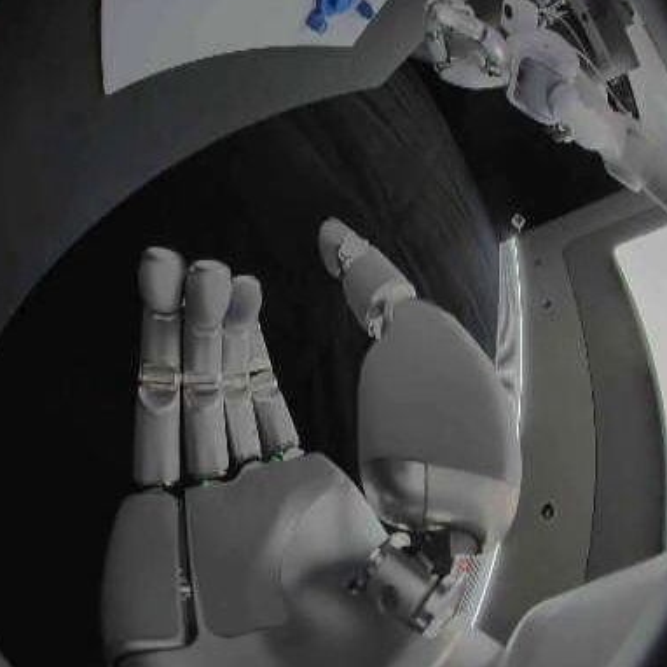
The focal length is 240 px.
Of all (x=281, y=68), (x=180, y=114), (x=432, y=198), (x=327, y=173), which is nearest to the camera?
(x=180, y=114)

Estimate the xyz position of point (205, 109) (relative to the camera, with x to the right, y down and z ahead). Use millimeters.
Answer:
(-144, -211, 198)

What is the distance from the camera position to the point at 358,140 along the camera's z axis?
110.1cm

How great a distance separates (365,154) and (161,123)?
117.8 cm

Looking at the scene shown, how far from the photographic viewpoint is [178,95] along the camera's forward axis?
14.9cm

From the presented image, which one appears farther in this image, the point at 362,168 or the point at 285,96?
the point at 362,168

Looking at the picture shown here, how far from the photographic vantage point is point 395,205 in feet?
3.994

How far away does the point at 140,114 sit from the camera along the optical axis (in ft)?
0.416

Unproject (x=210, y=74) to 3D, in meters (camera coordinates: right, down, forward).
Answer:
(-0.118, -0.212, 0.159)

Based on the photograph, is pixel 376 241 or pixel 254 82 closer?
pixel 254 82

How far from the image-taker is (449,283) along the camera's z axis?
1538 millimetres

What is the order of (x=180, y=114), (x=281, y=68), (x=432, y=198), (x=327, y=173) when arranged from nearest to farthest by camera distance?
1. (x=180, y=114)
2. (x=281, y=68)
3. (x=327, y=173)
4. (x=432, y=198)

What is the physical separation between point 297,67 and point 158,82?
0.774ft

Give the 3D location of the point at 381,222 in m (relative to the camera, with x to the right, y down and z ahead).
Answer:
(0.241, -0.429, 1.096)

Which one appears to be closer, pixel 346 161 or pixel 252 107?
pixel 252 107

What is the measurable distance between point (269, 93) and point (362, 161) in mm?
932

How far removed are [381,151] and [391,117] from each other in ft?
1.619

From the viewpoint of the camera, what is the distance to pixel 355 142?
1.078m

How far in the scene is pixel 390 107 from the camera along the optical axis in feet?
4.842

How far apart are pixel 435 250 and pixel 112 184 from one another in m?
1.620

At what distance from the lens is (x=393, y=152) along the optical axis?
133.0cm

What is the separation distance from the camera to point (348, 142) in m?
1.038

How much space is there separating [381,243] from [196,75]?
99.6 cm
